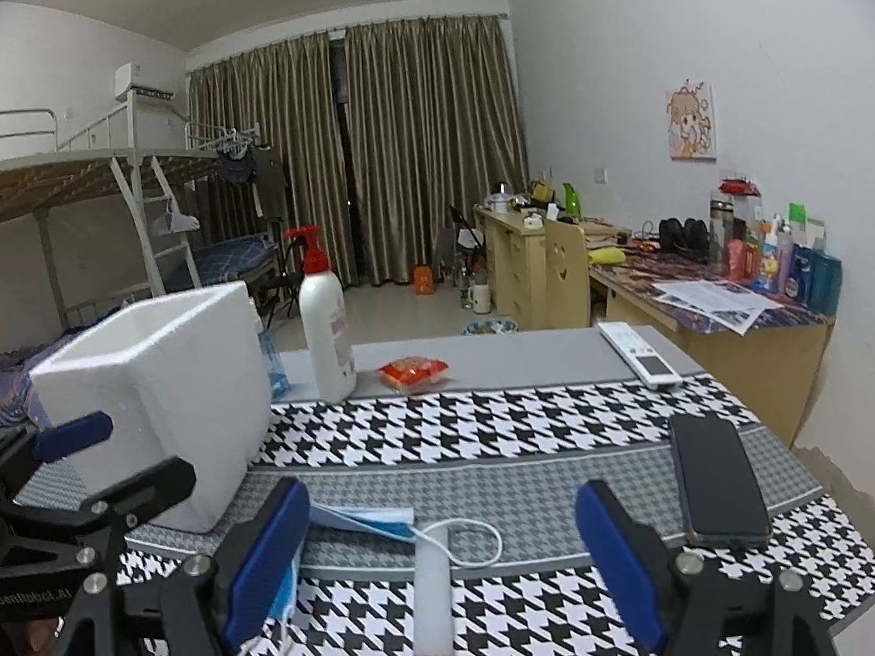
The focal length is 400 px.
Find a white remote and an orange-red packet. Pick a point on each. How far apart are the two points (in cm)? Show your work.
White remote: at (639, 353), depth ≈ 46.7 cm
Orange-red packet: at (413, 372), depth ≈ 45.2 cm
Gap in the image plane ≈ 28.7 cm
Depth gap = 46.7 - 45.2 = 1.5 cm
Distance = √(gap in the image plane² + depth gap²) = √(28.7² + 1.5²) = 28.7 cm
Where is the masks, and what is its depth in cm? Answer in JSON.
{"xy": [363, 518], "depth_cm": 25.3}
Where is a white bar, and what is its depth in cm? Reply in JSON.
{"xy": [433, 590], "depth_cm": 22.1}
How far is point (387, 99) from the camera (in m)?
3.081
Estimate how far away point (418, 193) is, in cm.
354.8
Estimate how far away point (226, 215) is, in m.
3.465
